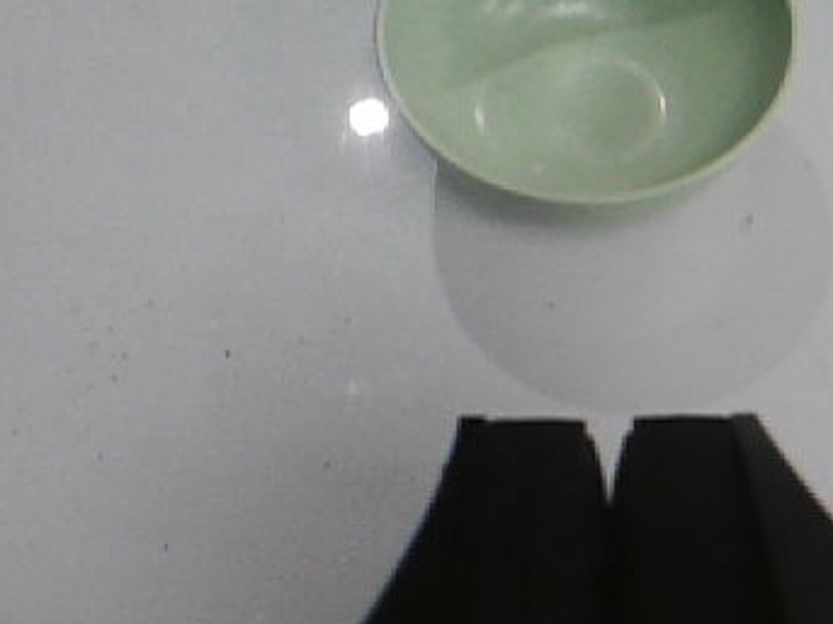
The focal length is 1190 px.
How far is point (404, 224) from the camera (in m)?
0.408
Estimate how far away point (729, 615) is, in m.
0.086
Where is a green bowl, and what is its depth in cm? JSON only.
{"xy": [586, 30], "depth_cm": 45.3}
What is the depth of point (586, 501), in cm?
9.9
